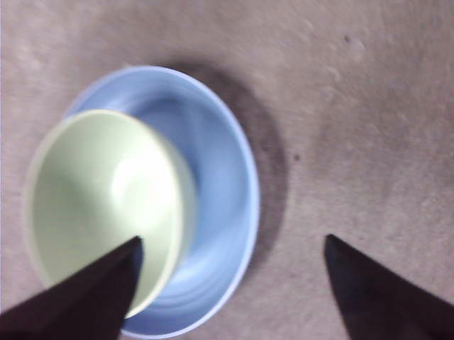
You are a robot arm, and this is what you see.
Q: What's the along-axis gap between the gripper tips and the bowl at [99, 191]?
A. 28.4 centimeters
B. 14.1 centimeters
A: B
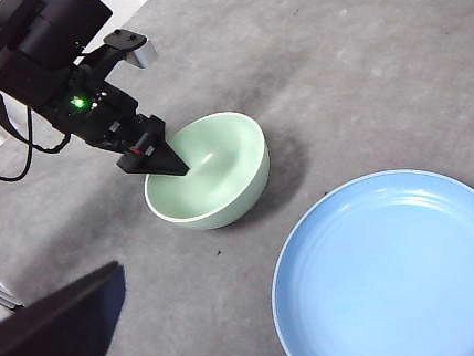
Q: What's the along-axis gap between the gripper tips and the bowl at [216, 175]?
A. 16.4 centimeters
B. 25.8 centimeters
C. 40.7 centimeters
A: C
